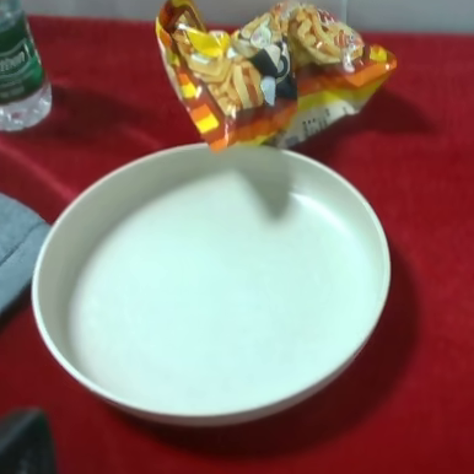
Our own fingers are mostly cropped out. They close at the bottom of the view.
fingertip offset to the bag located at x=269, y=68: left by 0.032 meters, then up by 0.007 meters, then forward by 0.411 meters
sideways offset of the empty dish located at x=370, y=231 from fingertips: right by 0.032 meters
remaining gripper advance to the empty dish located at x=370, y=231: 0.336 meters
